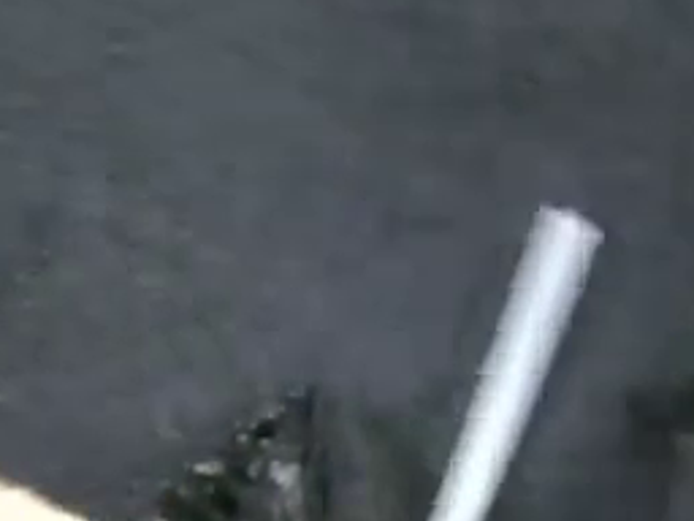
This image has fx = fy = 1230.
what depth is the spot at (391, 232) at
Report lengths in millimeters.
Its depth is about 113 millimeters.

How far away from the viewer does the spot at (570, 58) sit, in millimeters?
It's 104 millimeters away.

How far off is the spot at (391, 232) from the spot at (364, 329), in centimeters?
Just about 1.1 centimeters.

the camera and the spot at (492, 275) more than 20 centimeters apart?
No

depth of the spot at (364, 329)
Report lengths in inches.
Approximately 4.6 inches.

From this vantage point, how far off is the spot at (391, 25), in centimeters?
Roughly 10.4 centimeters.

